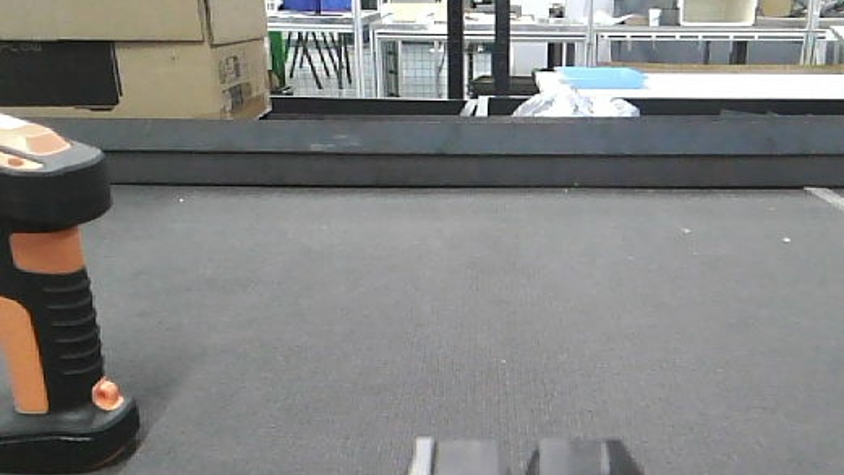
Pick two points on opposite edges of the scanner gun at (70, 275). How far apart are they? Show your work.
Real span ≈ 16.2 cm
Edges: (70, 140), (70, 472)
Apparent span = 472 − 140 = 332 px
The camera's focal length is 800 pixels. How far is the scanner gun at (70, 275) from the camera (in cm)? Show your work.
Distance = focal length × real span / apparent span = 800 × 16.2 / 332 = 39.0 cm
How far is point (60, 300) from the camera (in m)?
0.387
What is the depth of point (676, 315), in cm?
59.0
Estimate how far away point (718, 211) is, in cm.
84.4
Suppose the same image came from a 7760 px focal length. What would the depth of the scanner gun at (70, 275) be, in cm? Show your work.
Distance = focal length × real span / apparent span = 7760 × 16.2 / 332 = 378.7 cm
